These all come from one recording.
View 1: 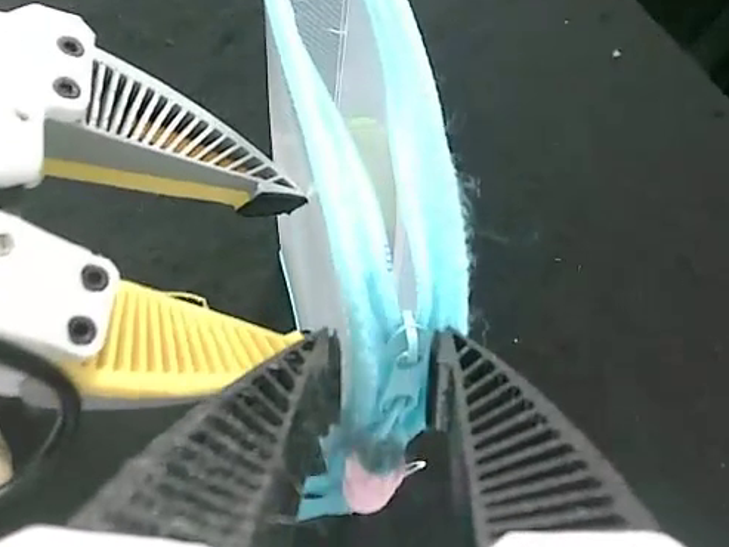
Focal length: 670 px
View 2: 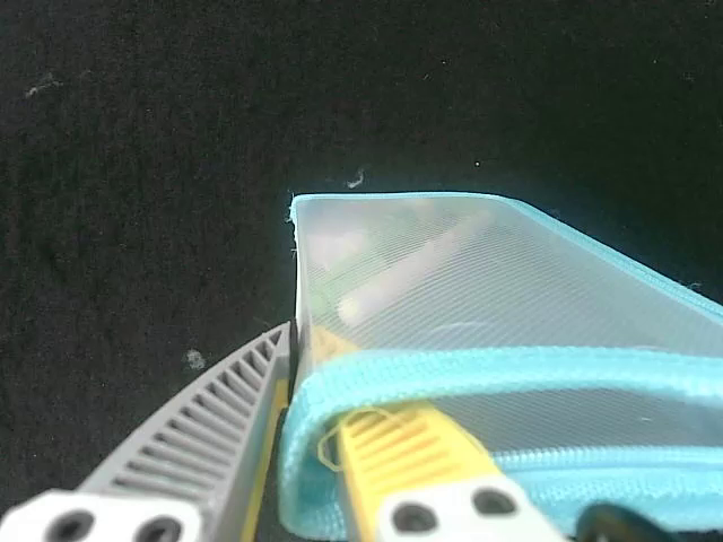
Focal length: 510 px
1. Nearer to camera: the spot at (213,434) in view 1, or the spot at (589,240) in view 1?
the spot at (213,434) in view 1
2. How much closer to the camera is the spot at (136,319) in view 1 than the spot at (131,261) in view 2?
14.7 cm
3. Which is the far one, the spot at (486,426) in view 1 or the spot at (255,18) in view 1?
the spot at (255,18) in view 1
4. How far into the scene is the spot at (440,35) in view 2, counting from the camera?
about 30.0 cm
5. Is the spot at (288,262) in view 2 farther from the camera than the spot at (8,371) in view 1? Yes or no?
yes
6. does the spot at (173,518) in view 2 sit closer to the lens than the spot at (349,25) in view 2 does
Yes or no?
yes
